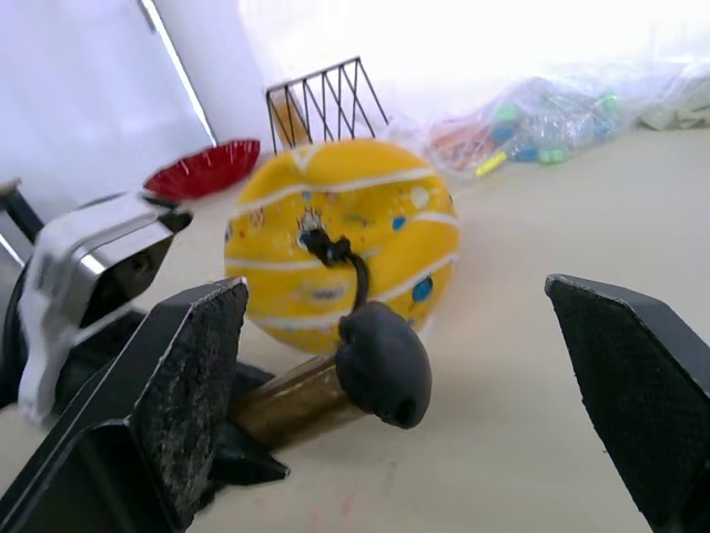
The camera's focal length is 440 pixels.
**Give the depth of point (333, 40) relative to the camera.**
About 0.828 metres.

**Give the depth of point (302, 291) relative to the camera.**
About 0.319 metres.

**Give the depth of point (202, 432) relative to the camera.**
About 0.075 metres.

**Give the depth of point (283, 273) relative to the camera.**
About 0.333 metres.

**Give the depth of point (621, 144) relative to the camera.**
About 0.491 metres.

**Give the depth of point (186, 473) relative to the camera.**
About 0.068 metres.

